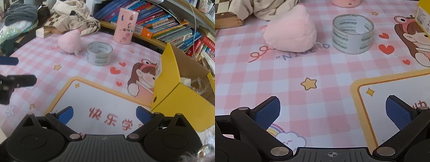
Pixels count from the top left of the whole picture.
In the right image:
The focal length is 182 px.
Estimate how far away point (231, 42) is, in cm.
36.1
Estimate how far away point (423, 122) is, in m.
0.077
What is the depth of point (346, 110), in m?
0.253
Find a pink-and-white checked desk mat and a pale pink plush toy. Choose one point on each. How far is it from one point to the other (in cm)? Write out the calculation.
Pink-and-white checked desk mat: pixel (241, 71), depth ≈ 29.8 cm
Pale pink plush toy: pixel (291, 30), depth ≈ 30.2 cm
Difference across the image ≈ 12.0 cm
Depth difference = 30.2 - 29.8 = 0.4 cm
Straight-line distance = √(difference across the image² + depth difference²) = √(12.0² + 0.4²) = 12.0 cm
